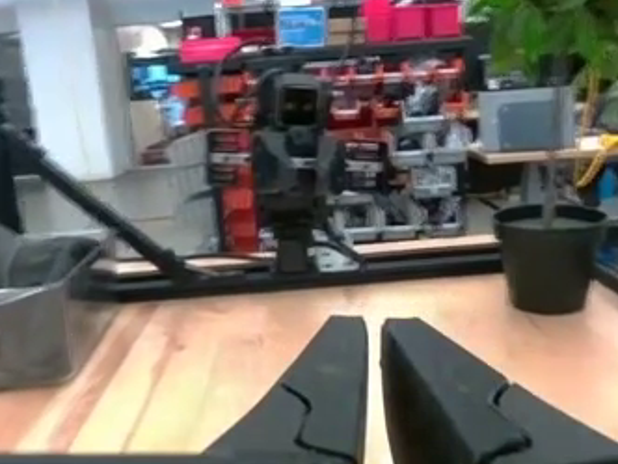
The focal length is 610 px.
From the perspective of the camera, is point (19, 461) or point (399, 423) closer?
point (19, 461)

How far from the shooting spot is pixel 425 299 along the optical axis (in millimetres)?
713

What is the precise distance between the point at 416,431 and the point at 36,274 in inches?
23.93

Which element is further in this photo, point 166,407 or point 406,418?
point 166,407

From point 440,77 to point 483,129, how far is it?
27.2 cm

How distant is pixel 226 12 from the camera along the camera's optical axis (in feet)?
9.715

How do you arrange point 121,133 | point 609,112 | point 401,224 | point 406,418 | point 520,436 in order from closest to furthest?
point 520,436 < point 406,418 < point 401,224 < point 609,112 < point 121,133

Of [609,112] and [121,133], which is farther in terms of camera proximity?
[121,133]

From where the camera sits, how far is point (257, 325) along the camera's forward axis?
0.677 meters

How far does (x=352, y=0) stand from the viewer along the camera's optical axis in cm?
246.3

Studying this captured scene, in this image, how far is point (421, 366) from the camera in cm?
8.2

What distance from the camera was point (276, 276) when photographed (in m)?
0.781

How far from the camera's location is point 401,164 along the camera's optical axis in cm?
245.0

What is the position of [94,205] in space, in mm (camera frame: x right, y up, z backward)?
(-268, 33, -758)

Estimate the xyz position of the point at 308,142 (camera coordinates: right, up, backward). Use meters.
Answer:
(-0.001, 0.089, -0.605)

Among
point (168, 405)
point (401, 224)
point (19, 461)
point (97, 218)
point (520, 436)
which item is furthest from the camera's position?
point (401, 224)

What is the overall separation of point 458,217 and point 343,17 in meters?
0.948

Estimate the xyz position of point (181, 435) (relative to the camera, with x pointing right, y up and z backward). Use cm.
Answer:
(-9.9, -15.8, -47.1)

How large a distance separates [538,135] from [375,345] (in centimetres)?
204.1

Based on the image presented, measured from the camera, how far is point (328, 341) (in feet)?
0.297

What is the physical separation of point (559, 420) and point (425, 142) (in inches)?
97.01

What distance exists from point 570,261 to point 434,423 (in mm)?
593

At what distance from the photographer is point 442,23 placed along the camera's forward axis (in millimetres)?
2396
